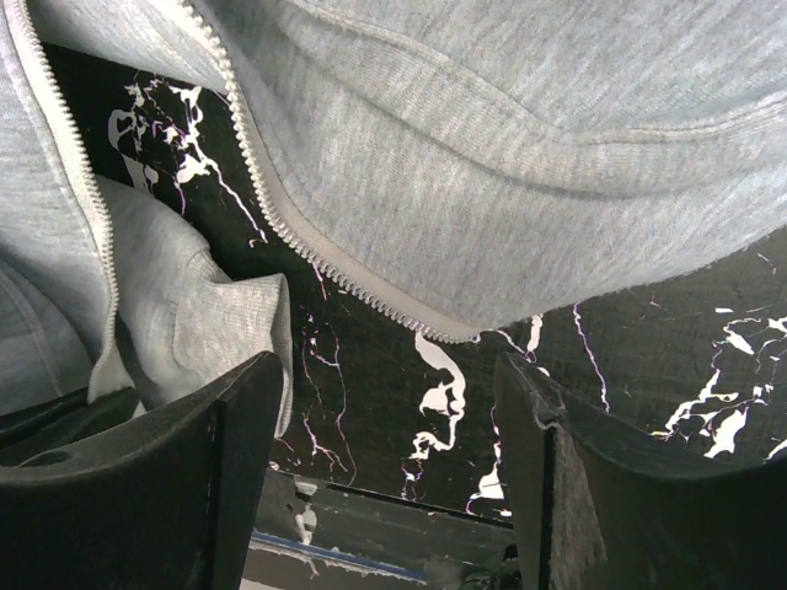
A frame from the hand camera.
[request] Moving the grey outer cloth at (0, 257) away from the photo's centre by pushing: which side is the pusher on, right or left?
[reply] right
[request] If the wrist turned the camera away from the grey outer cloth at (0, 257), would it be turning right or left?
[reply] right
